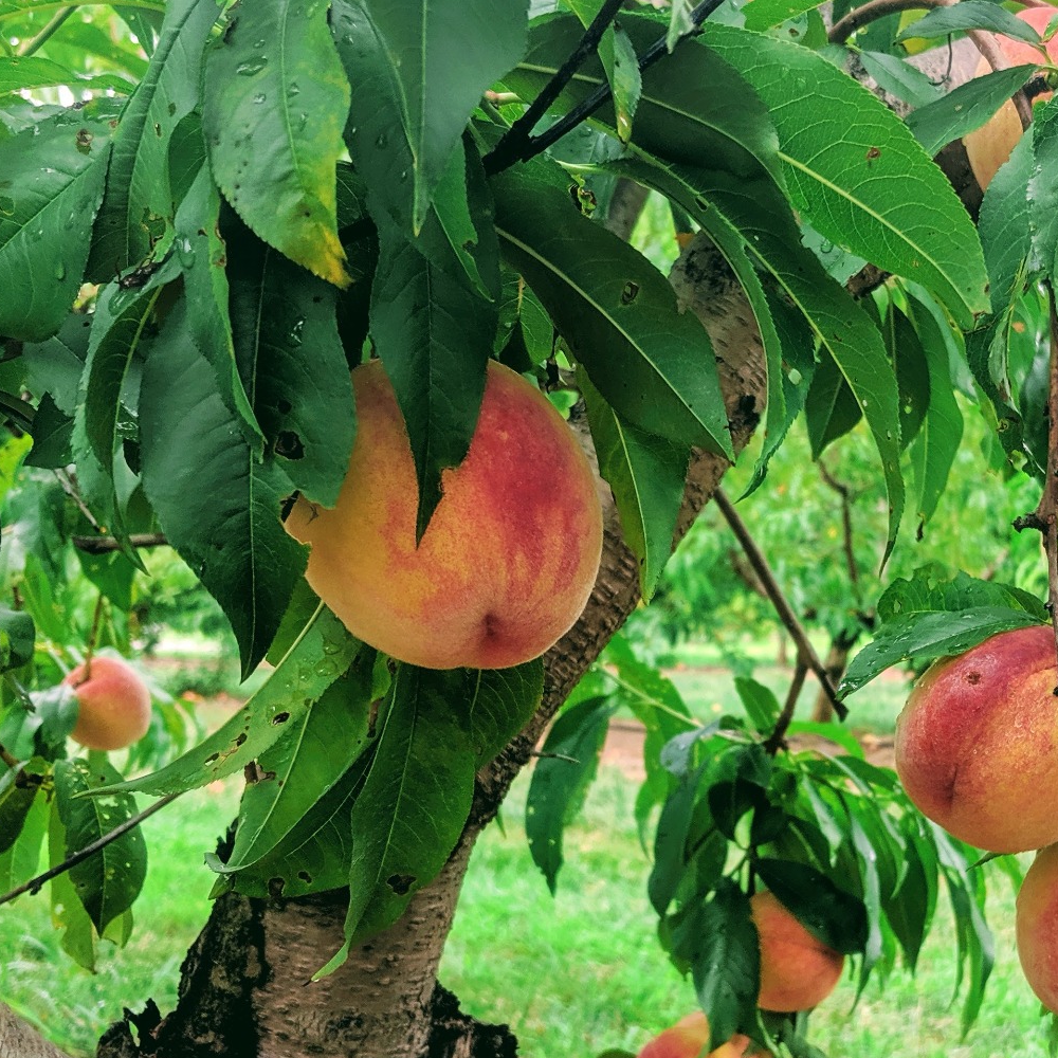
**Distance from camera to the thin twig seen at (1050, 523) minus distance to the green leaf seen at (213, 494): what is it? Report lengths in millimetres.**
It's 117 mm deeper.

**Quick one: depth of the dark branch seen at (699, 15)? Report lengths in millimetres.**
That's 433 mm.

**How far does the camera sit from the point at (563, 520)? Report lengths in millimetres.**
About 497 mm.

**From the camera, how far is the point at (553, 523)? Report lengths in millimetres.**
Around 495 mm.

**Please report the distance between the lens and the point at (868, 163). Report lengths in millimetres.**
That's 468 mm.

